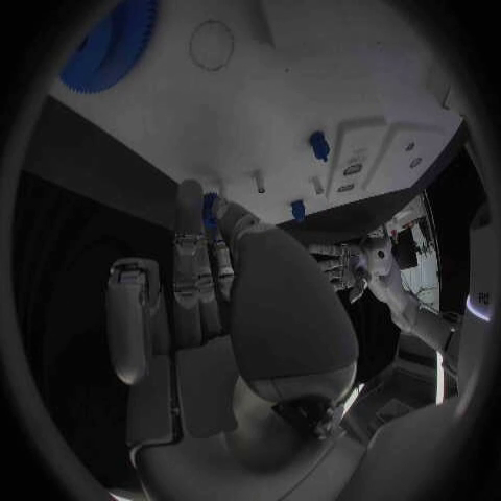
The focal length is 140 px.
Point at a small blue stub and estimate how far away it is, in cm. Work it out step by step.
Pixel: (318, 143)
Edges: (313, 132), (326, 160)
Size in the image = √((326 − 313)² + (160 − 132)²) = 31 px
Actual size ≈ 2.3 cm
Distance from the camera = focal length × actual size / size in the image = 140 × 2.3 / 31 = 10.4 cm
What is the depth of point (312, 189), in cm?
18.0
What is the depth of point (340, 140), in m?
0.097
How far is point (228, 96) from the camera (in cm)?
6.9
